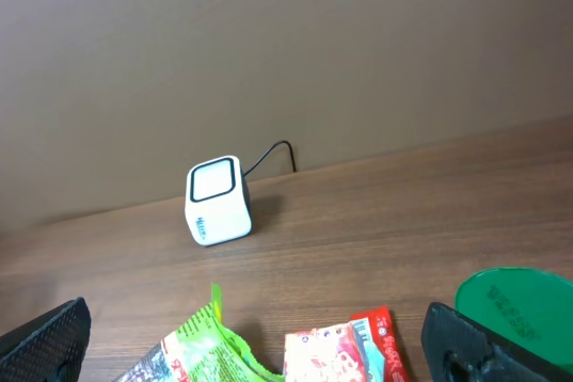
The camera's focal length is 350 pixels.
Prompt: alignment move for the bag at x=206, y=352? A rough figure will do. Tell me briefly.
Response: Jog 4 cm to the left and 16 cm down.

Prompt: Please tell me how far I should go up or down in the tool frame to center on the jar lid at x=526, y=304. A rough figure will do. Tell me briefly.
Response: Move the gripper 6 cm down.

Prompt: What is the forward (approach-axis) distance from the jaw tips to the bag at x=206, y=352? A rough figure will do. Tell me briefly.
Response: Around 12 cm forward.

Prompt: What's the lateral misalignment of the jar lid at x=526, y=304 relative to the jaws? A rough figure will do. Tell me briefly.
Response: 14 cm to the right, approximately.

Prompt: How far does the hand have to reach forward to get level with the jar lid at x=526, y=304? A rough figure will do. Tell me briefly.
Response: 7 cm ahead.

